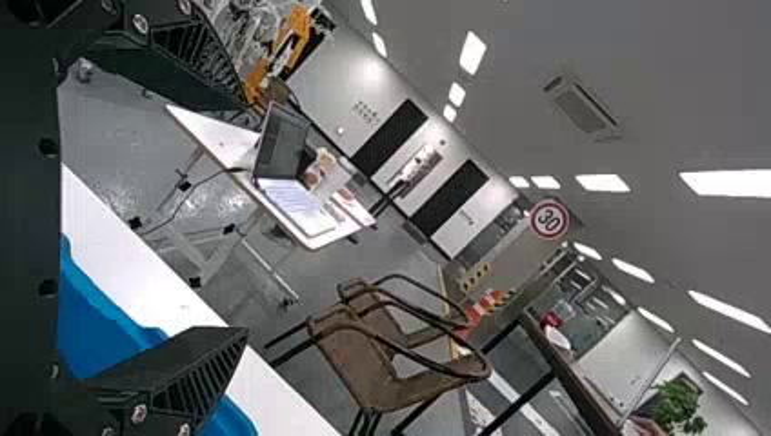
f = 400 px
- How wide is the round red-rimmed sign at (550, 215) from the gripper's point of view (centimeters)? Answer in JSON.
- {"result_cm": 44}
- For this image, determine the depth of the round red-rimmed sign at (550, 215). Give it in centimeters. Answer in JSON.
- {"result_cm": 472}
